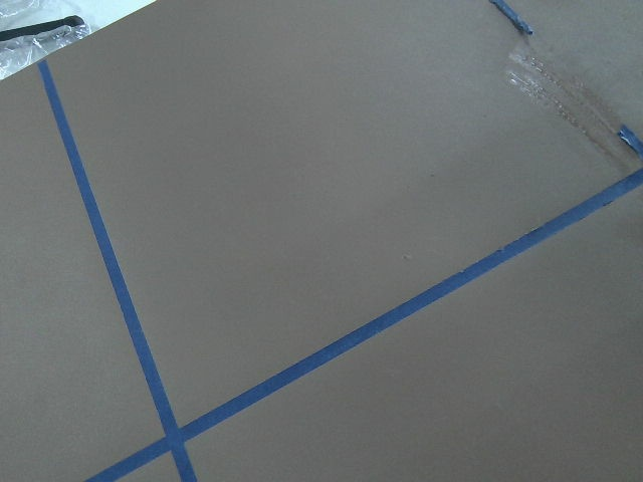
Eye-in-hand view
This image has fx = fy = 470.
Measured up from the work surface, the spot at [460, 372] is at 0.000 m.
